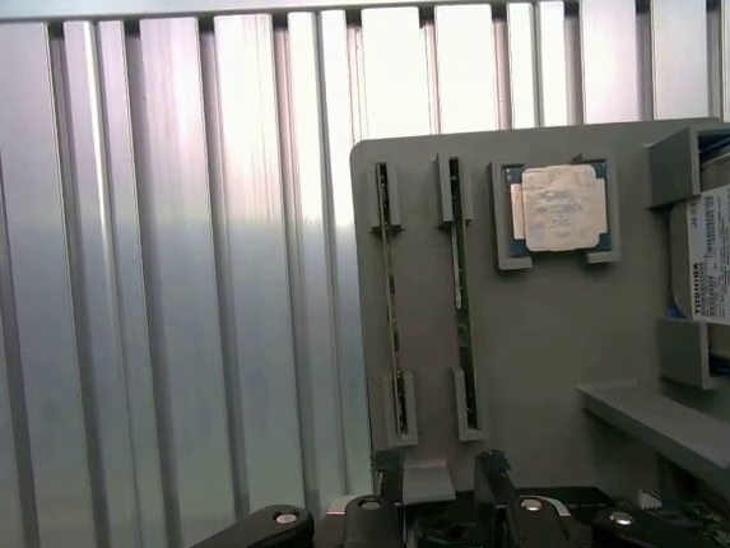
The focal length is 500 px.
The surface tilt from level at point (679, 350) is 88 degrees.
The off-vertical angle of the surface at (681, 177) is 3 degrees.
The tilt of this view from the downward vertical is 4 degrees.
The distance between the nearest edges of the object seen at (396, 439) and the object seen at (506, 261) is 7.1 cm.
